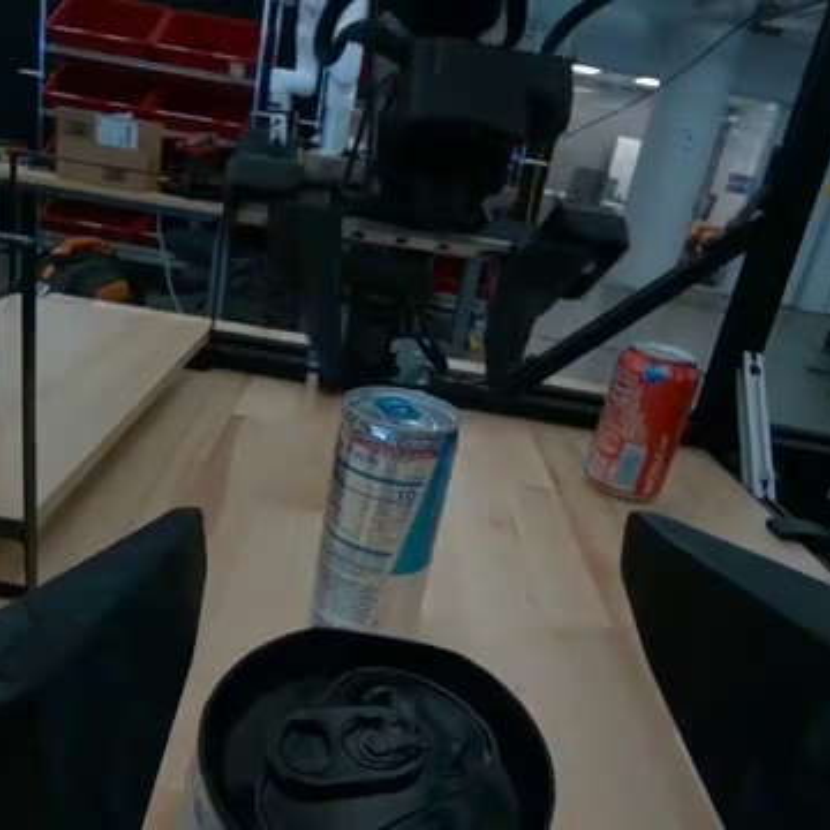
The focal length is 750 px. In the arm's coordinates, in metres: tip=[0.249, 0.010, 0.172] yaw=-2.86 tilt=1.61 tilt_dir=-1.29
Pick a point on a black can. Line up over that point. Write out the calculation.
Black can: at (372, 743)
Where the gripper would land: (395, 721)
Gap right in the picture ≈ -0.004 m
Gap up in the picture ≈ -0.005 m
Picture right, in the arm's axes = (cos(yaw), sin(yaw)) = (cos(-2.86), sin(-2.86)) = (-0.961, -0.278)
Picture up, in the arm's axes = (-sin(yaw), cos(yaw)) = (0.278, -0.961)
Move = gap right × picture right + gap up × picture up = -0.004 × (-0.961, -0.278) + (-0.005) × (0.278, -0.961) = (0.002, 0.006) m
New position = tip + move = (0.249, 0.010) + (0.002, 0.006) = (0.251, 0.016) m
Distance to move = √(0.002² + 0.006²) = 0.006 m
Lined up before moving (within 0.02 m)? 0.006 < 0.02, so yes
